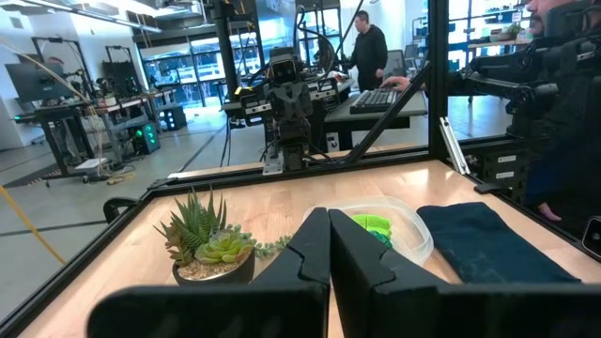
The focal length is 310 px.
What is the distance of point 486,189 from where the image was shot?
56.3 cm

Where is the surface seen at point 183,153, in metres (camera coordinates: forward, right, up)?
(3.989, -1.569, 0.243)

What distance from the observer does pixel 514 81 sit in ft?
2.383

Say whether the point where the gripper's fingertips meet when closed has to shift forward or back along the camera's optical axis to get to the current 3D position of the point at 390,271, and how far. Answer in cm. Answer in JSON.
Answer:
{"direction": "back", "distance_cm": 4.7}

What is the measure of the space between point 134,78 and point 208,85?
1.026 metres

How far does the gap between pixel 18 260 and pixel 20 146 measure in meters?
3.781

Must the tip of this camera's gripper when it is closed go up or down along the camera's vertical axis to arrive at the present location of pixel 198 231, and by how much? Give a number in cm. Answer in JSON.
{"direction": "down", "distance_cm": 5.6}

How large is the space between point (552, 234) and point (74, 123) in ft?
14.715

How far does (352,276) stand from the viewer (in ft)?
0.239

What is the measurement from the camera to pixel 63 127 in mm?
3593

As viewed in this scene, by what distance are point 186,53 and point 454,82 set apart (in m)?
4.635

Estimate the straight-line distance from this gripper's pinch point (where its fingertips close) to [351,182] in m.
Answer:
0.585

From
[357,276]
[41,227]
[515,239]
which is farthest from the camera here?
[41,227]

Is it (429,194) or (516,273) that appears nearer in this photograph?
(516,273)

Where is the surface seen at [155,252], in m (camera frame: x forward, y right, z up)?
(0.520, -0.254, -0.138)

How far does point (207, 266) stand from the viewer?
358 millimetres

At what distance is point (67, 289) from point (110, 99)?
3.965 meters

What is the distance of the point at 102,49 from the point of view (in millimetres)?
4426

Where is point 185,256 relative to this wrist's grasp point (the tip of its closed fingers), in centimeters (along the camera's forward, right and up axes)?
(26.0, -15.3, -8.4)

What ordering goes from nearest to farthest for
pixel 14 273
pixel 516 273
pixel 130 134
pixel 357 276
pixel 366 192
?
pixel 357 276 < pixel 516 273 < pixel 366 192 < pixel 14 273 < pixel 130 134

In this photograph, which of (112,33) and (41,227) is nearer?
(41,227)

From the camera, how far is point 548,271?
1.132ft

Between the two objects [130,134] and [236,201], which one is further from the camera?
[130,134]

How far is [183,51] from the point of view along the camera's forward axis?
457.1cm

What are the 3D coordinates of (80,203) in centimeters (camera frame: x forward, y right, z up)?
(293.7, -217.2, -30.5)

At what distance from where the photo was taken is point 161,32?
176.83 inches

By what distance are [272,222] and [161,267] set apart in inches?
7.69
